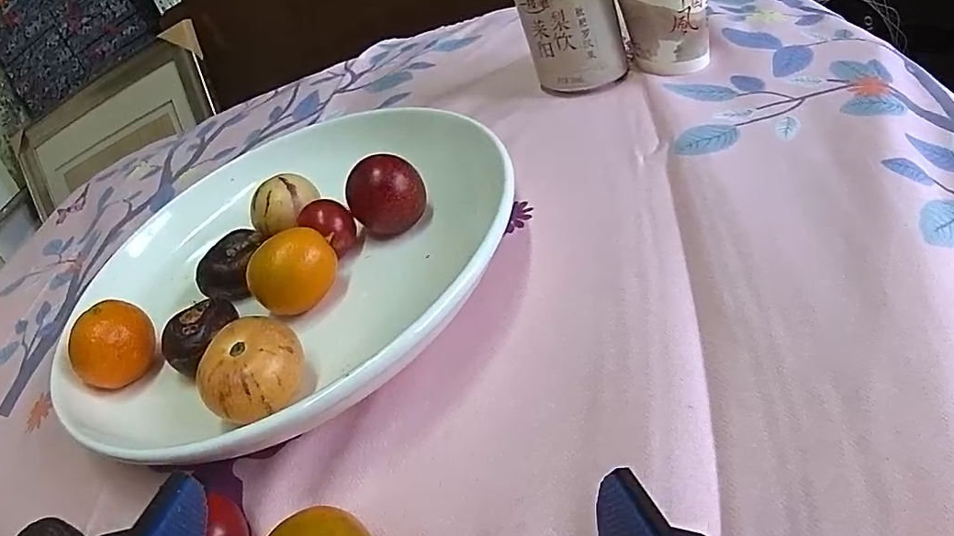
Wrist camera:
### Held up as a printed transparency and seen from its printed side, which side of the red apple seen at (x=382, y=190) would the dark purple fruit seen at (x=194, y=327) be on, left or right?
Left

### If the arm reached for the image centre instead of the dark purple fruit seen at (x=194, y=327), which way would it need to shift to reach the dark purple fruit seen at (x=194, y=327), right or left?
Left

